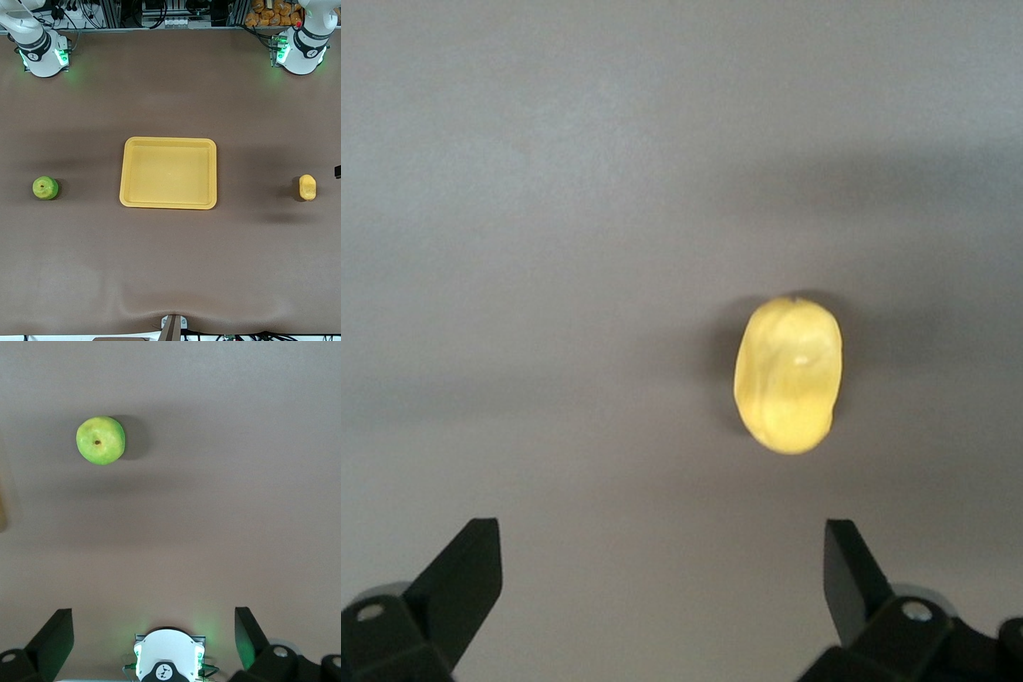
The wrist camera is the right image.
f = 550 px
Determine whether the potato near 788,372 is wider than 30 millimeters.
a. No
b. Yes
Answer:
b.
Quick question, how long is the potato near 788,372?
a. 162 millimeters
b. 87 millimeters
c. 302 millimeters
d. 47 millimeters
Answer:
b.
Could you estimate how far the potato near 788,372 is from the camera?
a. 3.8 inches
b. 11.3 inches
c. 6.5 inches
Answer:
b.
